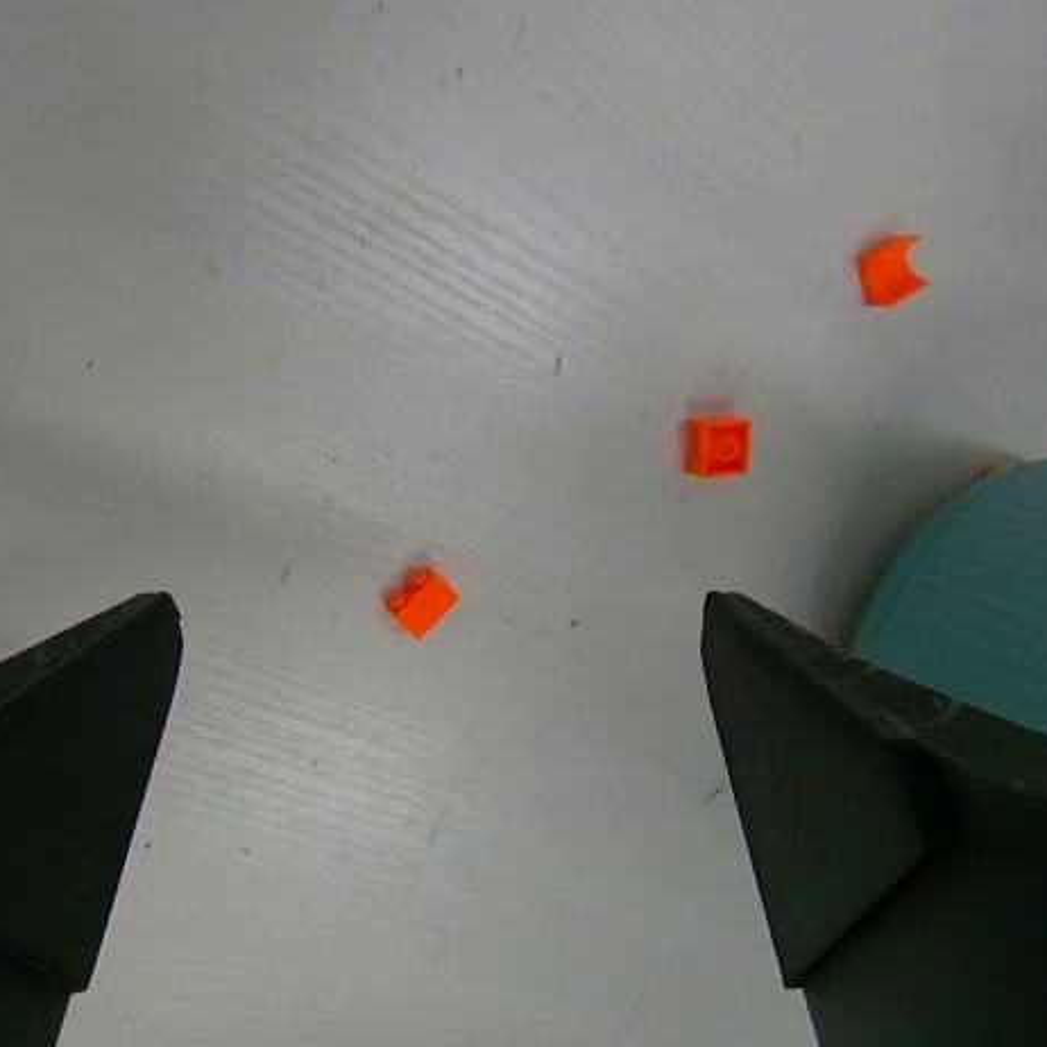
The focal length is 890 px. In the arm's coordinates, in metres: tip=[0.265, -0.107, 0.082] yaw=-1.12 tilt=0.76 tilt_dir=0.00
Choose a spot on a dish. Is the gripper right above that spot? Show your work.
Dish: pixel (1025, 603)
Spot straight below the gripper: (327, 518)
Offset right in the image ~ 0.173 m
Offset up in the image ~ -0.027 m
Image right, in the arm's axes = (cos(yaw), sin(yaw)) = (cos(-1.12), sin(-1.12)) = (0.436, -0.900)
Image up, in the arm's axes = (-sin(yaw), cos(yaw)) = (0.900, 0.436)
Move = offset right * image right + offset up * image up = 0.173 * (0.436, -0.900) + (-0.027) * (0.900, 0.436) = (0.051, -0.167) m
Goal = tip + move = (0.265, -0.107) + (0.051, -0.167) = (0.316, -0.274) m
Length of the move = sqrt(0.051**2 + (-0.167)**2) = 0.175 m
Lined up (within 0.02 m)? 0.175 >= 0.02, so no
